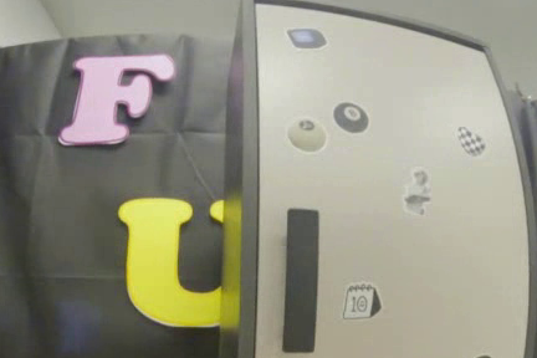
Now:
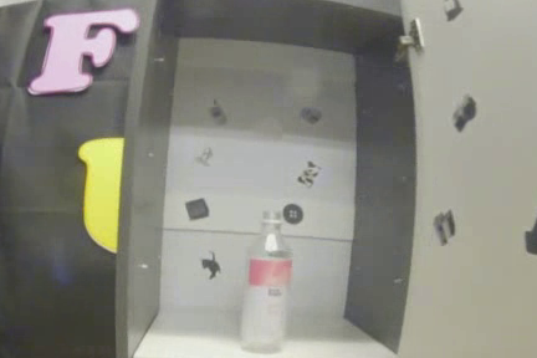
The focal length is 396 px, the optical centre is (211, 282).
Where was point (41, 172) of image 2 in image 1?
[75, 233]
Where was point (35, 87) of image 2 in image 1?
[66, 137]
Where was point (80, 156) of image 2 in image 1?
[120, 216]
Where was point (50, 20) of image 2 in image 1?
[79, 62]
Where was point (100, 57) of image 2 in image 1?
[136, 107]
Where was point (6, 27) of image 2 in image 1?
[30, 68]
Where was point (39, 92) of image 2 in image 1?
[70, 142]
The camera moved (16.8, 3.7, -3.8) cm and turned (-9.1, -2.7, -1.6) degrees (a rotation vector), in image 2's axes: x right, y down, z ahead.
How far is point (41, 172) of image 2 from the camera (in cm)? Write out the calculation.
Same point in image 1: (75, 233)
Lens distortion: too large to triangulate
Depth ≈ 92.9 cm
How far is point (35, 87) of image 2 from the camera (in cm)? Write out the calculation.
Same point in image 1: (66, 137)
Lens distortion: too large to triangulate
Depth ≈ 92.0 cm
